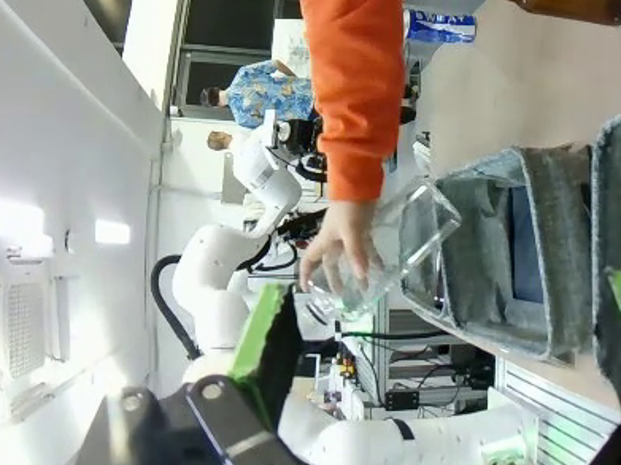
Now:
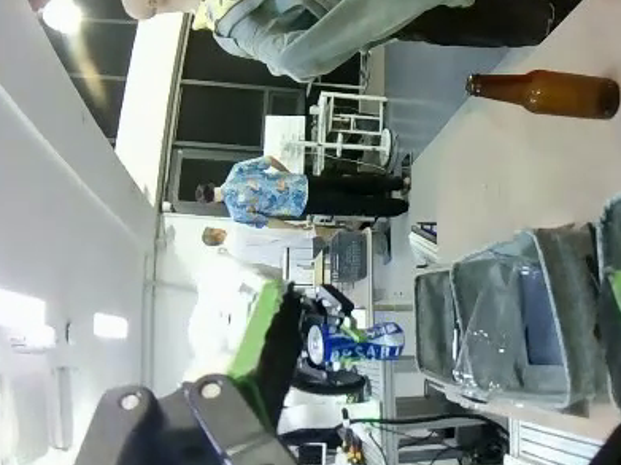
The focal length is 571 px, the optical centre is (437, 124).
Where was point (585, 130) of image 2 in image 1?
[589, 38]
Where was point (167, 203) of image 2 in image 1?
[175, 107]
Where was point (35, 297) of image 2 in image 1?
[35, 205]
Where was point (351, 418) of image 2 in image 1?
[344, 331]
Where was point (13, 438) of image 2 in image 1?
[8, 352]
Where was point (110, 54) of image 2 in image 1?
out of view
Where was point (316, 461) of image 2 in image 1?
[310, 372]
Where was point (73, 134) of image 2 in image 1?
[75, 39]
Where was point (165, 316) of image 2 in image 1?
[170, 221]
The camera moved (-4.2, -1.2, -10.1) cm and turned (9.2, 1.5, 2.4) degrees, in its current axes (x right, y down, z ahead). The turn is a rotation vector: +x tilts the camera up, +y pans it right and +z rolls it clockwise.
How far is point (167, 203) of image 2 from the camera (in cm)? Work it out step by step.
In image 1: (175, 107)
Lens distortion: too large to triangulate
Estimated depth ≈ 548.6 cm
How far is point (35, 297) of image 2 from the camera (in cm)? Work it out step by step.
In image 1: (35, 205)
Lens distortion: too large to triangulate
Estimated depth ≈ 253.1 cm
